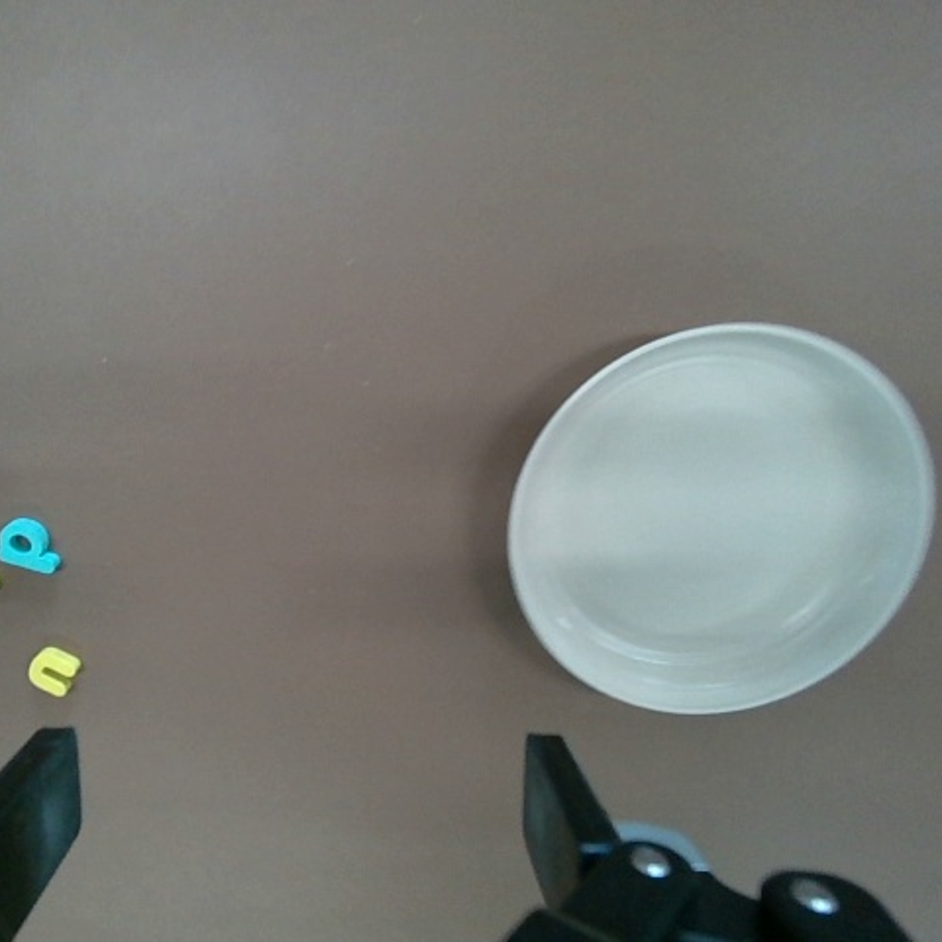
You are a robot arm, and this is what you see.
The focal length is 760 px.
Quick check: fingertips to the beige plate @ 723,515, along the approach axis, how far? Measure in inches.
around 8.7 in

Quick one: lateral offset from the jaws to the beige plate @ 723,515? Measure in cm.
right 19.7 cm

